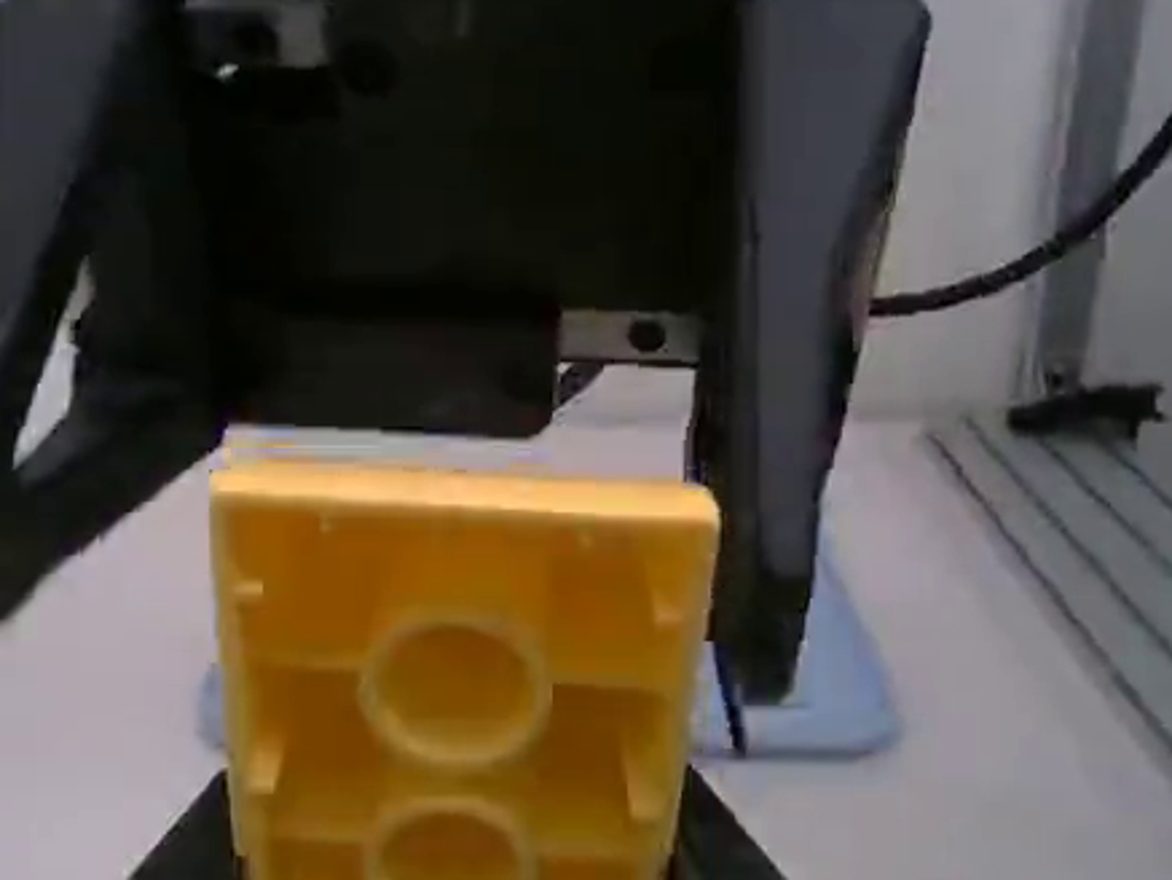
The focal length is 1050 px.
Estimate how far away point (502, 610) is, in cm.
6.8
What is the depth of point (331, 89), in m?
0.143
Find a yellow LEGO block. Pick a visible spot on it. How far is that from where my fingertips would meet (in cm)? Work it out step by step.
Where the fingertips would meet: pixel (452, 817), depth ≈ 9.5 cm
Yellow LEGO block: pixel (459, 798), depth ≈ 7.2 cm
Forward = object depth − fingertip depth = 7.2 − 9.5 = -2.3 cm
Right of the fingertips ≈ 0.0 cm
Down from the fingertips ≈ -1.0 cm
Straight-line distance = √(forward² + right² + down²) = √((-2.3)² + 0.0² + (-1.0)²) = 2.5 cm
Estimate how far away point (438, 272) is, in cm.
15.4
